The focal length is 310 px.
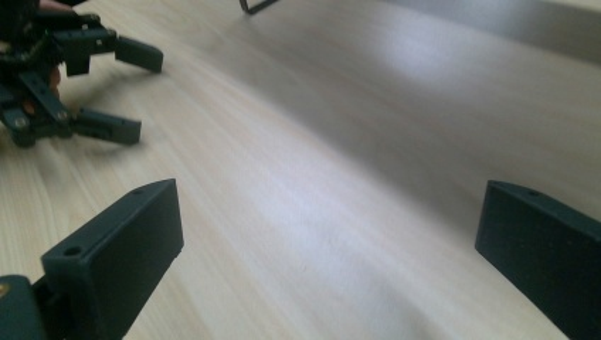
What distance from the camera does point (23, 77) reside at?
0.887 ft

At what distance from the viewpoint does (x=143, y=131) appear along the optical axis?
291 millimetres

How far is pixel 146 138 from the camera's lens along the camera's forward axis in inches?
11.15

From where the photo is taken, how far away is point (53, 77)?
0.306 metres

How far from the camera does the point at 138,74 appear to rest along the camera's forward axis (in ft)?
1.178

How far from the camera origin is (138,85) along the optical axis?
0.343 m

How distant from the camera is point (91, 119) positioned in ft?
0.849

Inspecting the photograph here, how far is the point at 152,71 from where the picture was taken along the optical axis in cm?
36.0

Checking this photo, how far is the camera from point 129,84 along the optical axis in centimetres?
34.6
